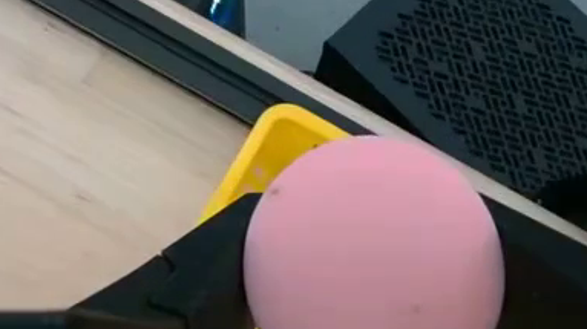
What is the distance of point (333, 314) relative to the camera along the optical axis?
0.265ft

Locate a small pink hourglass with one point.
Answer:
[373,251]

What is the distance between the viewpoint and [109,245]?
0.20 metres

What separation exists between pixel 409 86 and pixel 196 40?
350 millimetres

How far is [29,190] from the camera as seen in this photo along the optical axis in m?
0.20

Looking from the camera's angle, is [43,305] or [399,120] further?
[399,120]

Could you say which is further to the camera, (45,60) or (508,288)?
(45,60)

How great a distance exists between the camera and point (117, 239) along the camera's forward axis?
0.20 m

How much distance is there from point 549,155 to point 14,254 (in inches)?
19.10

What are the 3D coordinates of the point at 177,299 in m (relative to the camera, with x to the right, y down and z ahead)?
(-0.014, 0.017, 0.064)

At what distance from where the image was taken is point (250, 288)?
83 mm

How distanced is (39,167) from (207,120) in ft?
0.22

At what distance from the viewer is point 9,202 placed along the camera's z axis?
19.4cm

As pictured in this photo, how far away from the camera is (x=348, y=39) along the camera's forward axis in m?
0.50

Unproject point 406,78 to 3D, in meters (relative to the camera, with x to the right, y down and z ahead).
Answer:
(0.116, -0.088, 0.502)

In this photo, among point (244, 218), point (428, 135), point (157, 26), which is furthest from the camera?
point (428, 135)

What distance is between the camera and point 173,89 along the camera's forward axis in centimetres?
20.4

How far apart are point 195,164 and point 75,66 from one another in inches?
2.49
